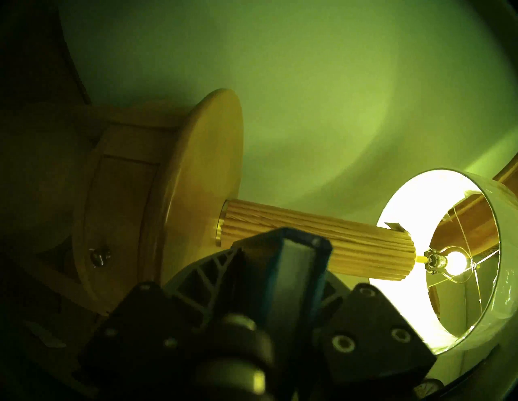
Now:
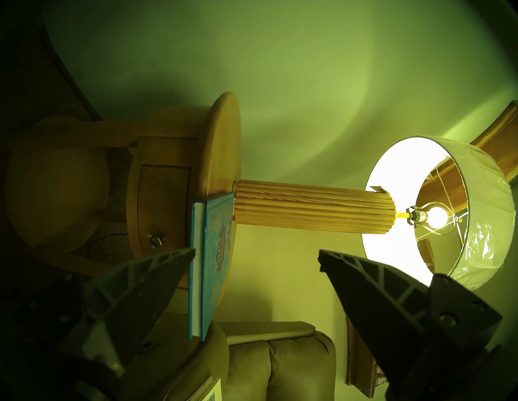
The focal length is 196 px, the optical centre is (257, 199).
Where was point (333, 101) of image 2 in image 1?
[347, 125]
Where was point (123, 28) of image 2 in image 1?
[133, 24]
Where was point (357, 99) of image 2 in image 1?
[373, 125]
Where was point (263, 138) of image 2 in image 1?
[267, 160]
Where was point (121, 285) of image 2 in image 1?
on the gripper
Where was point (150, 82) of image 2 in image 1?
[154, 86]
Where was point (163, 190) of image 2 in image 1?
[119, 191]
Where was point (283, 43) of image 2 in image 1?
[298, 54]
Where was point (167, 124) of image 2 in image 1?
[146, 112]
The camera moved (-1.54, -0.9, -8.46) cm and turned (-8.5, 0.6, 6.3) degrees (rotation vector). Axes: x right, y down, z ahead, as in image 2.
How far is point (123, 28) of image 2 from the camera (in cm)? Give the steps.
Same point in image 1: (133, 24)
Lens distortion: too large to triangulate
Estimated depth ≈ 40.5 cm
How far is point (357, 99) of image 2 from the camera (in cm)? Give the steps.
Same point in image 1: (373, 125)
Lens distortion: too large to triangulate
Estimated depth ≈ 58.1 cm
